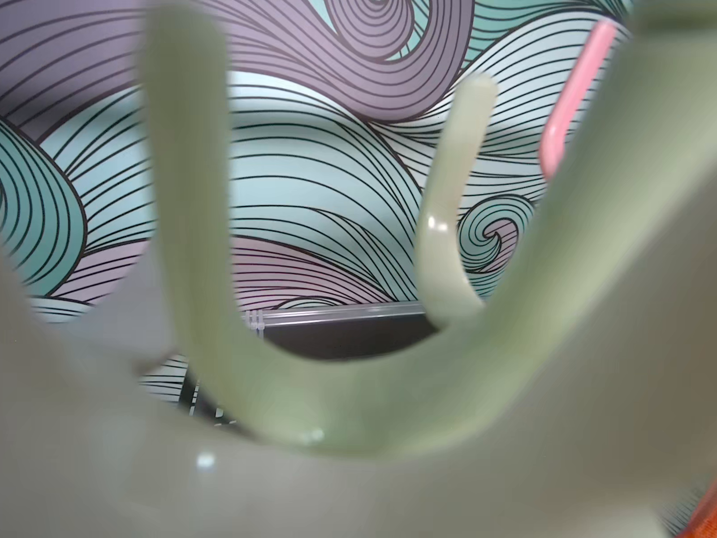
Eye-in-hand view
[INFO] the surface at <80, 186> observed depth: 27.6 cm
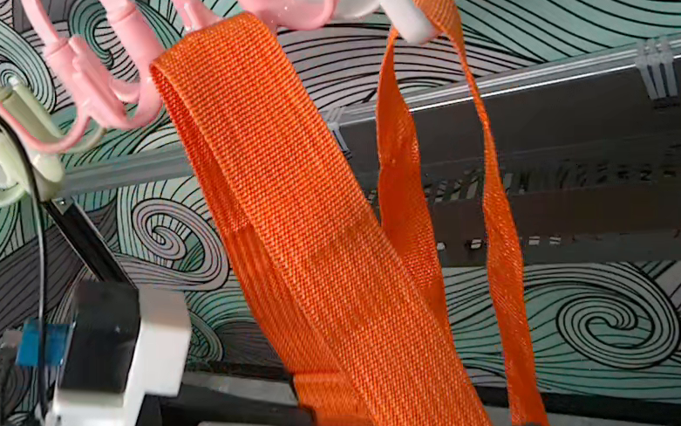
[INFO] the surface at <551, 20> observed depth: 49.5 cm
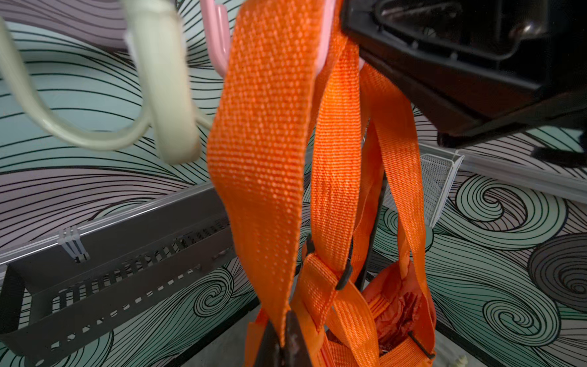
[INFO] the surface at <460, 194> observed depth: 54.4 cm
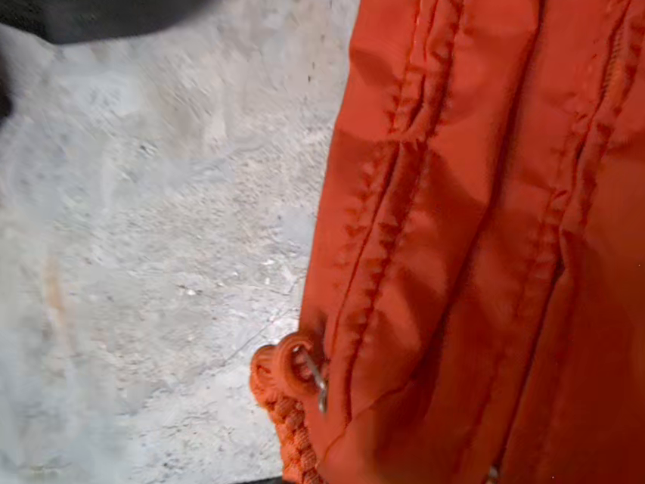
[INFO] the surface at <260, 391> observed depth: 16.1 cm
